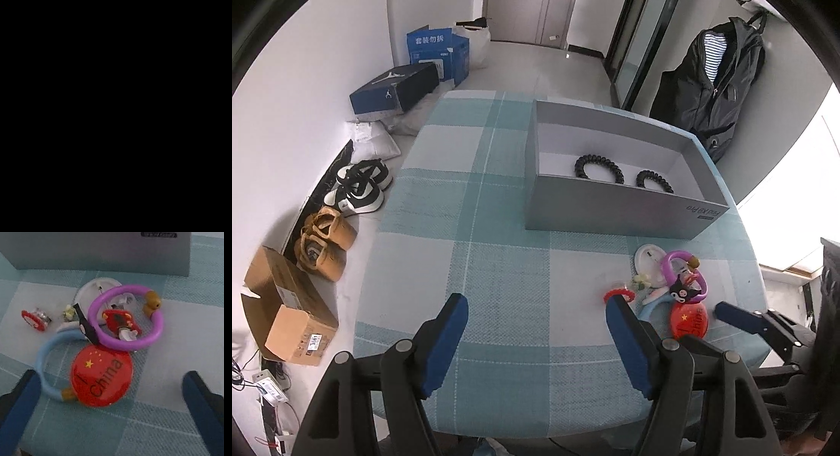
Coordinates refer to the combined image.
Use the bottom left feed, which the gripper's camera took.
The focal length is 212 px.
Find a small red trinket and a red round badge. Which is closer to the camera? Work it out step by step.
Small red trinket: pixel (35, 317), depth ≈ 15.5 cm
Red round badge: pixel (102, 375), depth ≈ 12.2 cm
Comparison: 12.2 < 15.5
Closer: red round badge
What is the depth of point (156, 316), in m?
0.137
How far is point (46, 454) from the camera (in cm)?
11.9
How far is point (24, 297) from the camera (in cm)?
19.3
